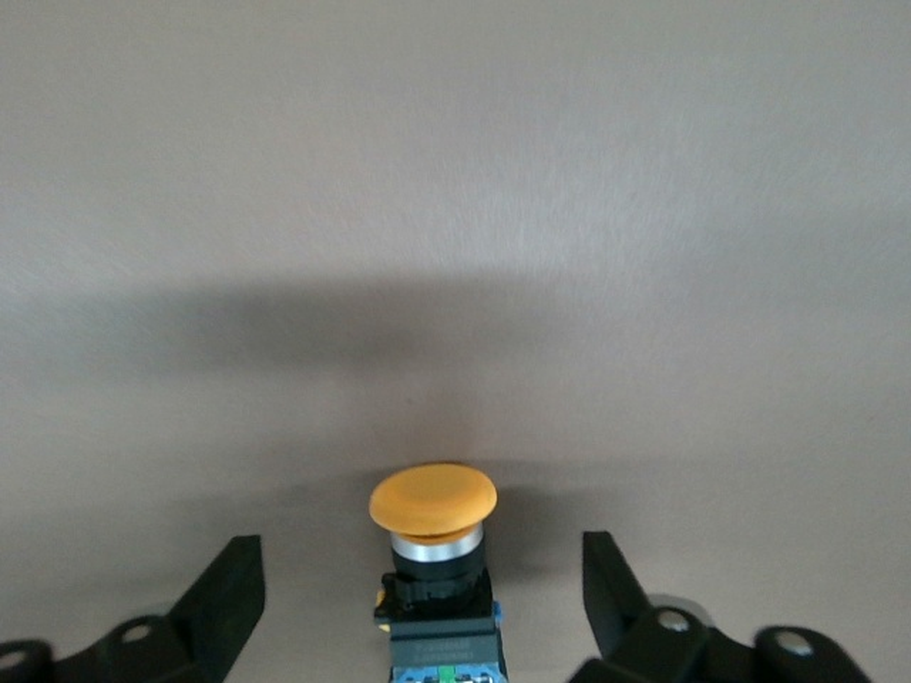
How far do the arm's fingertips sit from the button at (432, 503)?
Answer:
12 millimeters.
